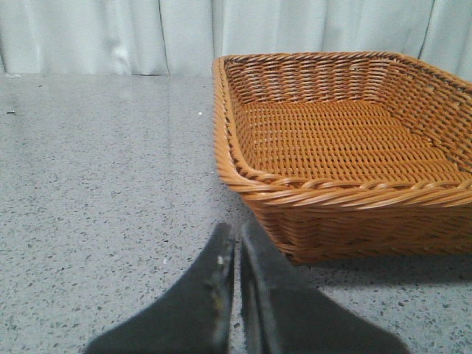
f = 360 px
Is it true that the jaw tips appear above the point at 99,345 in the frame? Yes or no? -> yes
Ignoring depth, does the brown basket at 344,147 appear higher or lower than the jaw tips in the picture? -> higher
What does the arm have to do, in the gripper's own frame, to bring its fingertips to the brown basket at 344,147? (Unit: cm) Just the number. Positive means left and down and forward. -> (-10.6, 3.6, 22.8)
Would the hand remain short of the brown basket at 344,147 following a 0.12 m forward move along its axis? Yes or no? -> yes
